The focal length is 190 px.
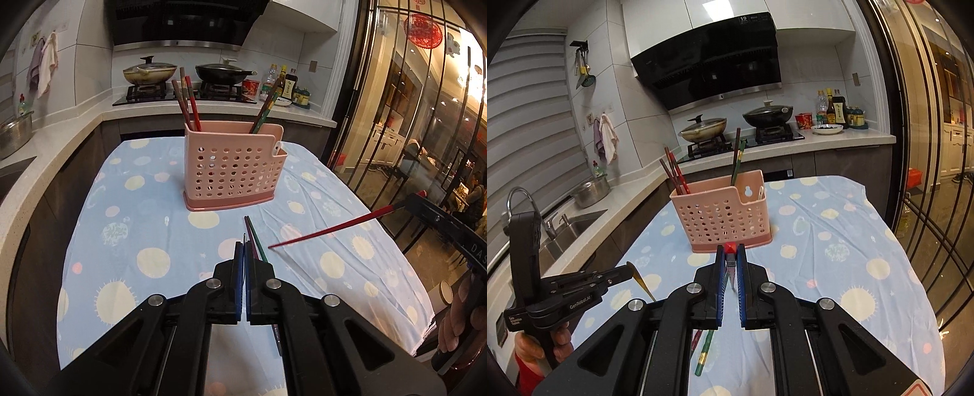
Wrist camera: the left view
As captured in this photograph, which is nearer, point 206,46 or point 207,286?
point 207,286

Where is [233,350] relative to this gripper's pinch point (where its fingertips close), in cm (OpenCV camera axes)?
(-1.2, 14.1, 3.2)

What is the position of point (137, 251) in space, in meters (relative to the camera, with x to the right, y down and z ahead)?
(-0.157, 0.080, 0.236)

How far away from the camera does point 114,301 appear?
16.9cm

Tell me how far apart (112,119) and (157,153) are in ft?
1.474

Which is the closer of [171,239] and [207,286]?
[207,286]

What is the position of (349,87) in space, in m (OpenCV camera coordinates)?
(0.693, -0.722, 0.929)

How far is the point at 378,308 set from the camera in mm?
214

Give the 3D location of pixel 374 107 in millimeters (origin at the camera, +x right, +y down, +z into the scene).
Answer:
(1714, -1182, 1797)

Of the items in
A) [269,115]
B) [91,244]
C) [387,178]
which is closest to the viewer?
[91,244]

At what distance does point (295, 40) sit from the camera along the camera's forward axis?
109.7cm

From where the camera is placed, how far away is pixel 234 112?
81.9 centimetres

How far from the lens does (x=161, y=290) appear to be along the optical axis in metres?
0.203

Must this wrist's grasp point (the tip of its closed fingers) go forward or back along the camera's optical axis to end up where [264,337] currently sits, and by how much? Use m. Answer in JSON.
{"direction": "forward", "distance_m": 0.050}

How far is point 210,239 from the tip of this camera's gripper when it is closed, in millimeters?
167

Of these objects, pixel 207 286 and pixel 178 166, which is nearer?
pixel 207 286

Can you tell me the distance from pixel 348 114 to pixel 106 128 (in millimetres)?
1390

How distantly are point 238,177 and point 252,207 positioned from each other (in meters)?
0.077

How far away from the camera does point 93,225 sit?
245 mm

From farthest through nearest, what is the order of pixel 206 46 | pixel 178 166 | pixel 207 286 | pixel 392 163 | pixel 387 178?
pixel 392 163
pixel 387 178
pixel 206 46
pixel 178 166
pixel 207 286

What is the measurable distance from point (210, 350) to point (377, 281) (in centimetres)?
30.7

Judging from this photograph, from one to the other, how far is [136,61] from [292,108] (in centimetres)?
112.2

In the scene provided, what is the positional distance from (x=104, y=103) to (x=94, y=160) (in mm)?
392

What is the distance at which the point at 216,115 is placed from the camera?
2.655 ft

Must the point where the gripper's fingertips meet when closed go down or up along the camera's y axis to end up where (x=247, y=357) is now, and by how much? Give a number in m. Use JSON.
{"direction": "down", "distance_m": 0.149}

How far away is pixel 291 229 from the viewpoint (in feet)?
1.100

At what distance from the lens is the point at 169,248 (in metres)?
0.256
